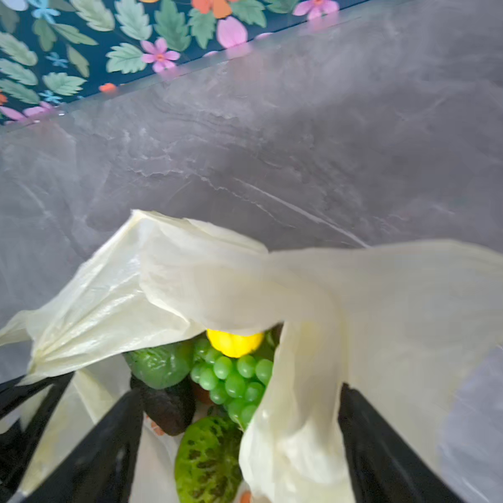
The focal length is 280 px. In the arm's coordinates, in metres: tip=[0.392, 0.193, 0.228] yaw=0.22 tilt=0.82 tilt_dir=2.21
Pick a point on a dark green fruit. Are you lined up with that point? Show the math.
Dark green fruit: at (208, 468)
Going straight down, the gripper lands at: (319, 355)
Offset right in the picture ≈ -0.086 m
Offset up in the picture ≈ -0.081 m
Picture right, in the arm's axes = (cos(yaw), sin(yaw)) = (cos(0.22), sin(0.22)) = (0.976, 0.218)
Picture up, in the arm's axes = (-sin(yaw), cos(yaw)) = (-0.218, 0.976)
Move = offset right · picture right + offset up · picture up = -0.086 · (0.976, 0.218) + (-0.081) · (-0.218, 0.976) = (-0.066, -0.098) m
New position = tip + move = (0.392, 0.193) + (-0.066, -0.098) = (0.326, 0.095) m
Length of the move = √((-0.066)² + (-0.098)²) = 0.118 m
Lined up (within 0.02 m)? 0.118 ≥ 0.02, so no
